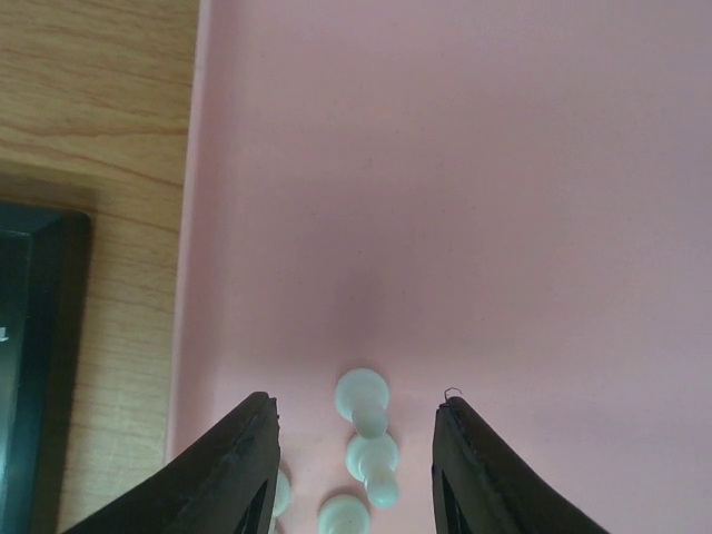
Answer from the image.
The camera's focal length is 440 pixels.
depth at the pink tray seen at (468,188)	12.7 cm
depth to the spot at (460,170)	12.6 cm
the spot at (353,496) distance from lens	13.1 cm
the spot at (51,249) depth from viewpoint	10.4 cm
